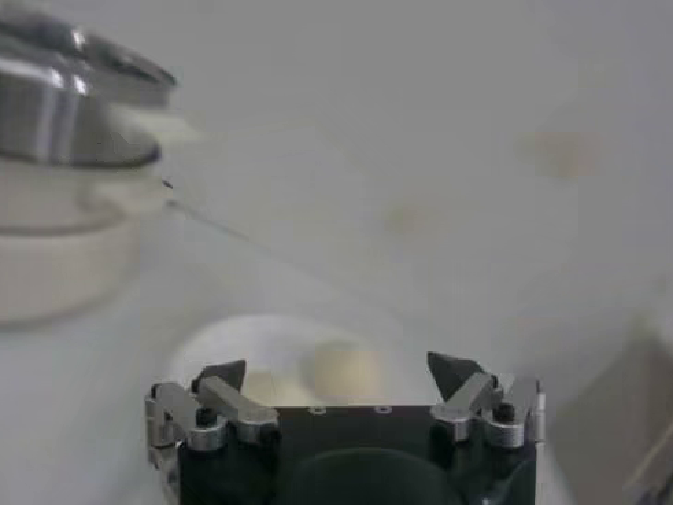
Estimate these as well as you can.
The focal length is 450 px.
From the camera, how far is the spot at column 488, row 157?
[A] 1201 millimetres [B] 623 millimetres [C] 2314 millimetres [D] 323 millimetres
[B]
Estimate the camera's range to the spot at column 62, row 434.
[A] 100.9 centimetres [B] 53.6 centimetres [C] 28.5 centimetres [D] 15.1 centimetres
[C]
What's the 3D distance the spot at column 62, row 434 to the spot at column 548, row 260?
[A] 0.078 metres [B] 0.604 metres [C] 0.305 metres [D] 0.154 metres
[B]
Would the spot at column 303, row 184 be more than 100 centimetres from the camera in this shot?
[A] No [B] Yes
[A]
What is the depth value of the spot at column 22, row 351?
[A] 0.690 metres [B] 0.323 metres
[B]
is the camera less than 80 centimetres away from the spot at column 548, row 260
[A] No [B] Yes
[B]
